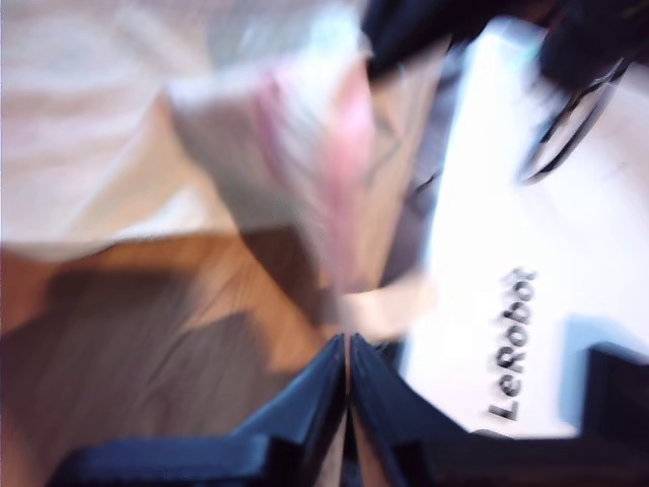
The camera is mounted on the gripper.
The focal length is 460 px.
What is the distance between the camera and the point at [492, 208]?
About 39 centimeters

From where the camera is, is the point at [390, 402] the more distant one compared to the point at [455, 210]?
Nope

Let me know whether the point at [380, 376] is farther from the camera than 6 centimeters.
Yep

